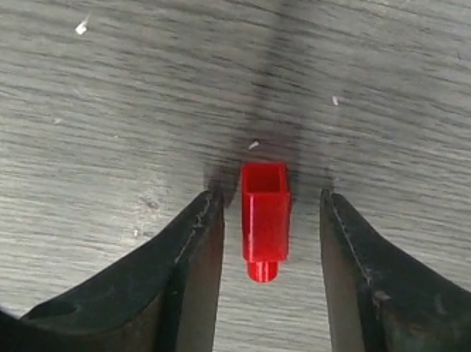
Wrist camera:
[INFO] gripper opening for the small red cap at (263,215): 1.2 cm
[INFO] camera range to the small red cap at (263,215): 13.9 cm
